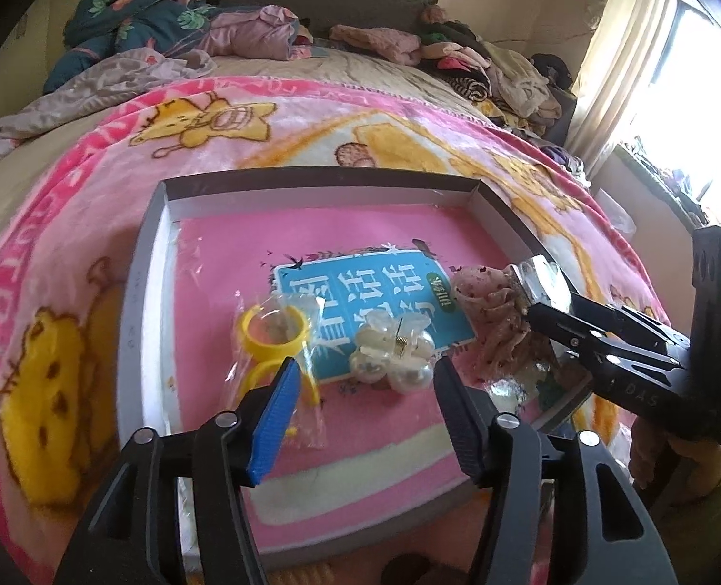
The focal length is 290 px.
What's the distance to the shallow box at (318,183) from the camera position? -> Approximately 8.7 in.
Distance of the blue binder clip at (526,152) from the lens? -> I'd need a view that shows the blue binder clip, and this one doesn't.
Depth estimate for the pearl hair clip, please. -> Approximately 5.5 in.
